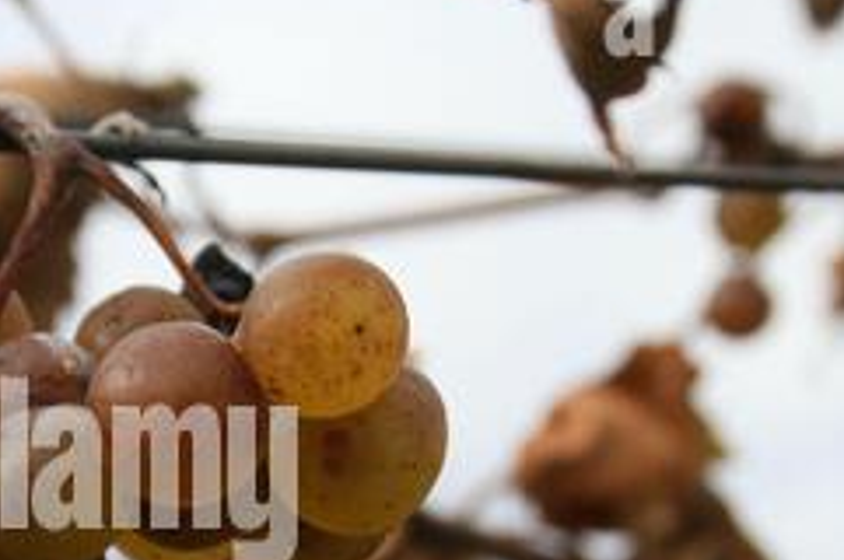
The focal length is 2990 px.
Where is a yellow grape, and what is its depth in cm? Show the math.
Pixel: (323, 334)
Endpoints: (236, 337), (407, 330)
Apparent size = √((407 − 236)² + (337 − 330)²) = 171 px
Physical size ≈ 1.4 cm
Depth = focal length × physical size / apparent size = 2990 × 1.4 / 171 = 24.5 cm
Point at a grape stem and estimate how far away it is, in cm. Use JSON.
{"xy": [47, 194], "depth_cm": 24.5}
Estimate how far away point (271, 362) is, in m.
0.235
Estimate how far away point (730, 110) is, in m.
0.440
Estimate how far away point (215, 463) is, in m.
0.230
